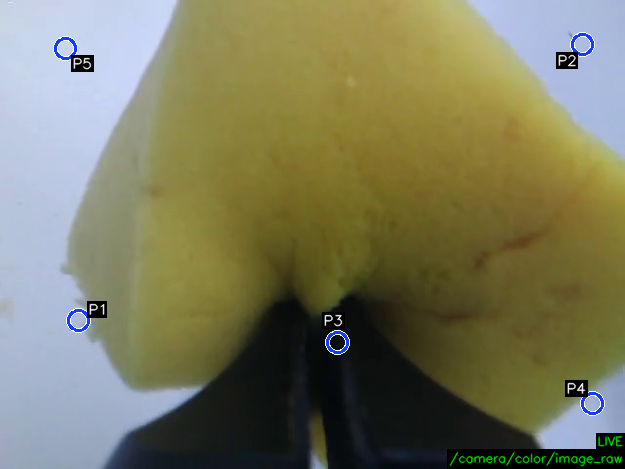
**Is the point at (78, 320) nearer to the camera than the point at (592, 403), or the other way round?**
the point at (78, 320)

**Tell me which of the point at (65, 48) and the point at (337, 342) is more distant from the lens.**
the point at (65, 48)

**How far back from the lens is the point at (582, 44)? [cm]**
40.1cm

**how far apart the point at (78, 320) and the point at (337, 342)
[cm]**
25.2cm

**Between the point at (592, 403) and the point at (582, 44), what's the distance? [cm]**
28.3cm

